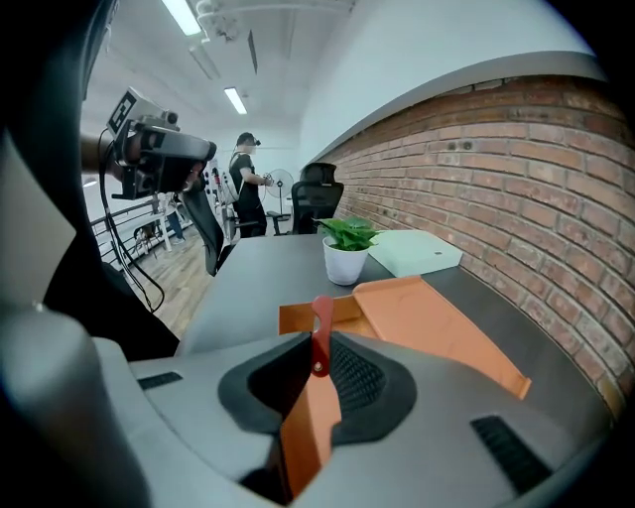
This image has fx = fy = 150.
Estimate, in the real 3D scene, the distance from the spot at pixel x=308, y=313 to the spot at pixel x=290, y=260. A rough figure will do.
27 centimeters
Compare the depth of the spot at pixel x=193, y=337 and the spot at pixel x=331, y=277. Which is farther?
the spot at pixel x=331, y=277
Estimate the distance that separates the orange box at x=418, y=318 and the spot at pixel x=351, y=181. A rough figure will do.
142 centimeters
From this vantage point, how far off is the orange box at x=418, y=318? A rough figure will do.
18 centimeters
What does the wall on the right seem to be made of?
Brick
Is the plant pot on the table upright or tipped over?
Upright
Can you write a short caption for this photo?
A wrist-level view of a gripper over a desk with an orange object and a potted plant in an office.
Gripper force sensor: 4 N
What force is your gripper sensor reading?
My gripper force sensor is reading 4 N.
